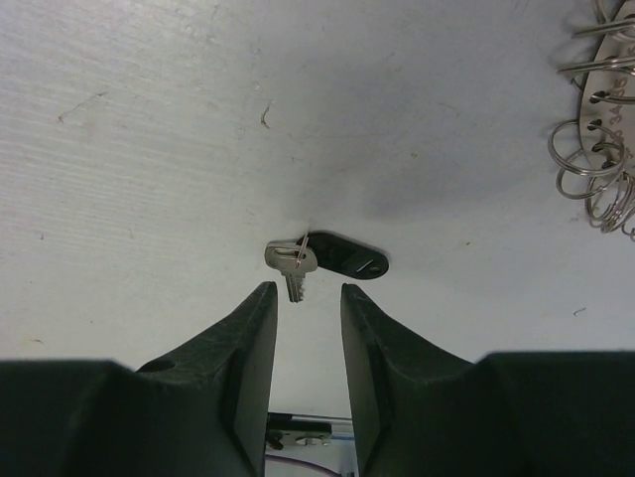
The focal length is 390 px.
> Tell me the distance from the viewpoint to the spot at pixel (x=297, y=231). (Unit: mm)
172 millimeters
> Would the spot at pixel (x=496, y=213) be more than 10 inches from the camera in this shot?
no
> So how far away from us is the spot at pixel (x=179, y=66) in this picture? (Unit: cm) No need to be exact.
11 centimeters
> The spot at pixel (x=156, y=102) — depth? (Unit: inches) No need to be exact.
5 inches
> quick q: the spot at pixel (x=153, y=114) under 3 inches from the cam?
no
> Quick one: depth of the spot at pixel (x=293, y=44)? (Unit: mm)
109 millimeters
